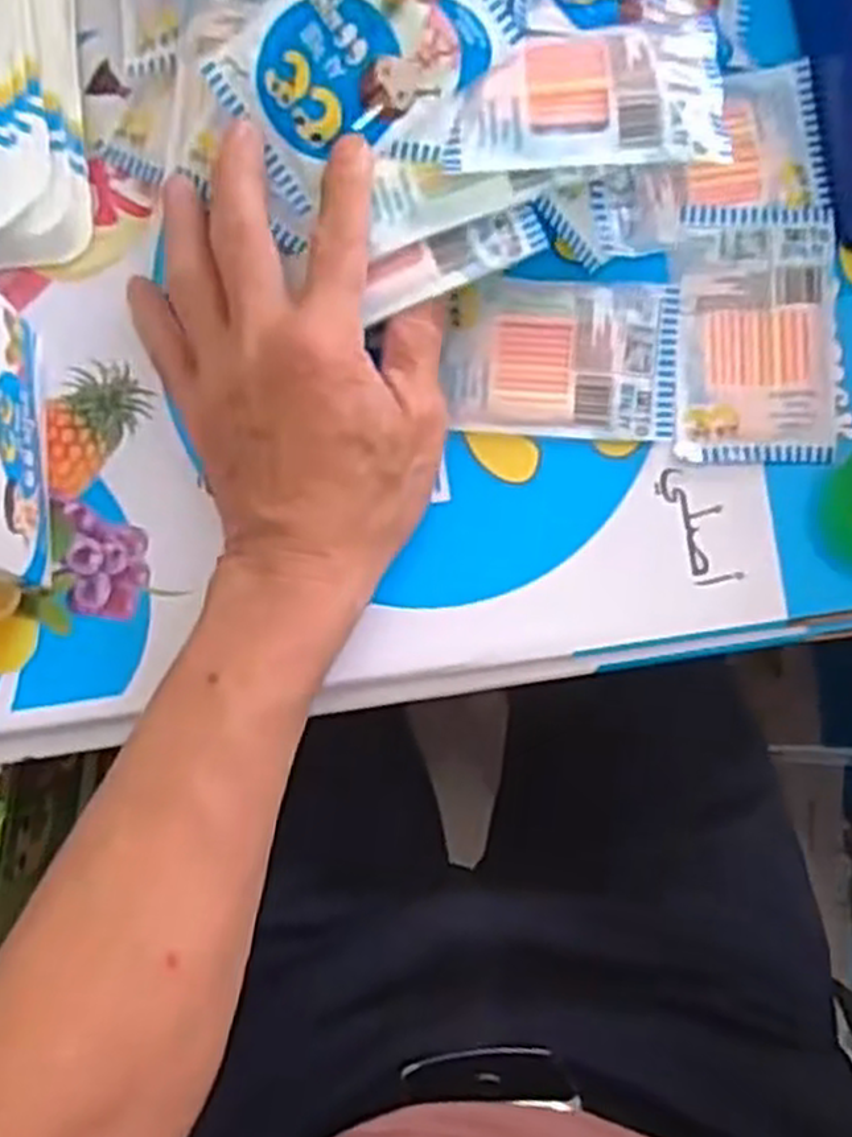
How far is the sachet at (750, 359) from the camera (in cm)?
41.1
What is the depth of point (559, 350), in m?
0.406
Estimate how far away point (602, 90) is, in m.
0.362
